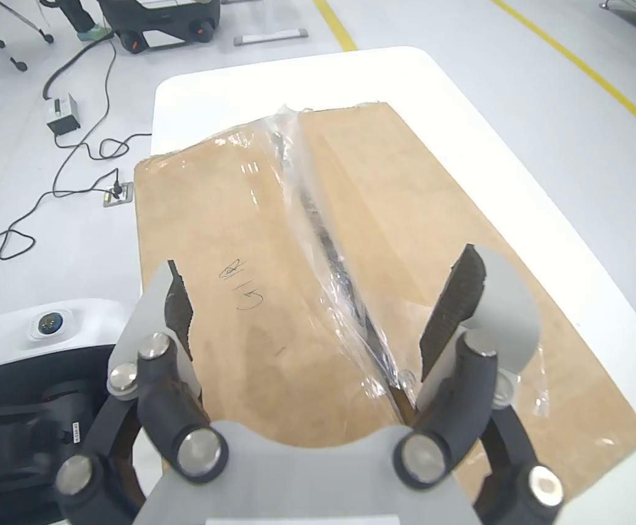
Prompt: Kindly provide the distance between the point at (144, 261) and the point at (74, 212). (in millimetres)
Response: 1319mm

Prompt: I'd like to know which is nearer the camera: the point at (200, 475) or the point at (367, 57).
Response: the point at (200, 475)

Prompt: Say the depth of the point at (74, 212). (in millimetres)
Response: 1157mm

Prompt: Estimate depth: the point at (544, 306). (in millimetres)
Response: 177mm

